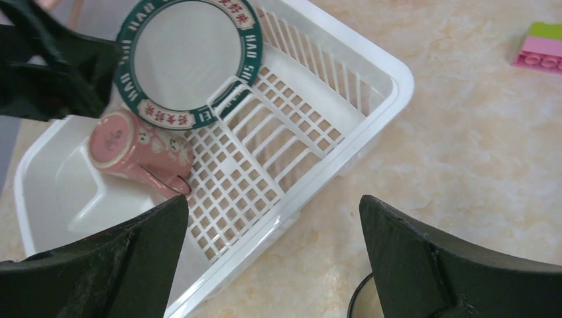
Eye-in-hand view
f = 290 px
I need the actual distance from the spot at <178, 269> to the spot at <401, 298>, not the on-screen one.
It's about 0.370m.
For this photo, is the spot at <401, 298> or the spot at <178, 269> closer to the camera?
Should be the spot at <401, 298>.
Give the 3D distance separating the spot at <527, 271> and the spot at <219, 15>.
Estimated: 0.388m.
